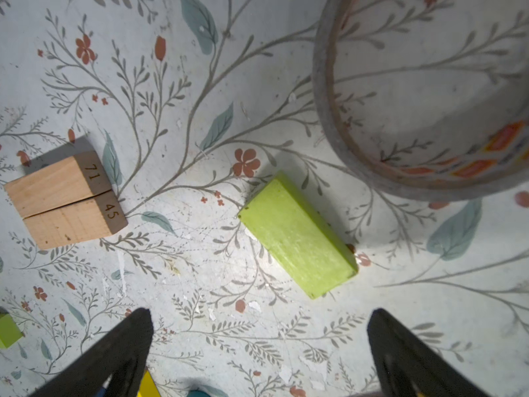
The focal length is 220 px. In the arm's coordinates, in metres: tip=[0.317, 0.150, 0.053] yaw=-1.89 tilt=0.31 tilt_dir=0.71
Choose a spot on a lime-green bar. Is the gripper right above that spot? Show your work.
Lime-green bar: pixel (298, 237)
Spot straight below the gripper: (278, 259)
Offset right in the picture ≈ 0.012 m
Offset up in the picture ≈ 0.024 m
Picture right, in the arm's axes = (cos(yaw), sin(yaw)) = (cos(-1.89), sin(-1.89)) = (-0.314, -0.949)
Picture up, in the arm's axes = (-sin(yaw), cos(yaw)) = (0.949, -0.314)
Move = offset right × picture right + offset up × picture up = 0.012 × (-0.314, -0.949) + 0.024 × (0.949, -0.314) = (0.019, -0.019) m
New position = tip + move = (0.317, 0.150) + (0.019, -0.019) = (0.336, 0.131) m
Distance to move = √(0.019² + (-0.019)²) = 0.027 m
Lined up (within 0.02 m)? 0.027 ≥ 0.02, so no
